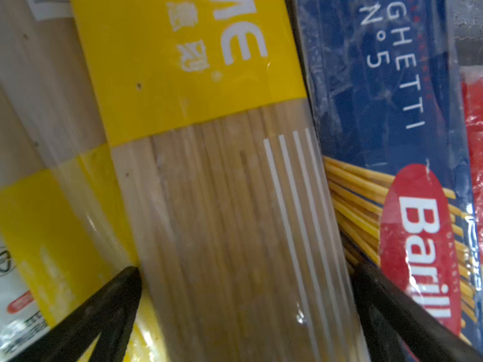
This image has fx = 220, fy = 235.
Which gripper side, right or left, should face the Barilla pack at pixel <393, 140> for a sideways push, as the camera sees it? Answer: right
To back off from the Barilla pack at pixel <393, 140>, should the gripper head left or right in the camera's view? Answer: left
